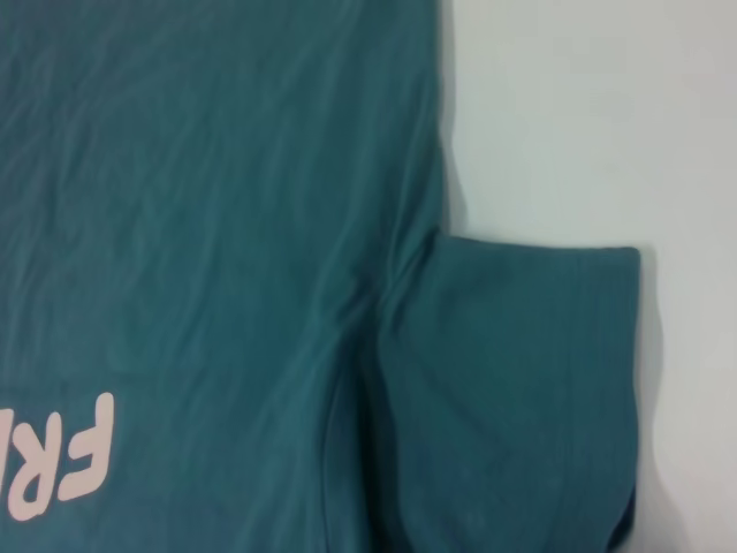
3D distance between the spot at pixel x=24, y=89 and the spot at pixel x=638, y=58 (meters) = 0.451
d(the spot at pixel x=37, y=218, the spot at pixel x=415, y=283) (meters) = 0.284
closer to viewer the spot at pixel x=415, y=283 vs the spot at pixel x=24, y=89 = spot at pixel x=415, y=283
range to the spot at pixel x=37, y=218 (meters) = 0.442
the spot at pixel x=638, y=58 distance from lens (meters) = 0.274
sensor-to-spot at pixel x=297, y=351 distance (meters) = 0.291
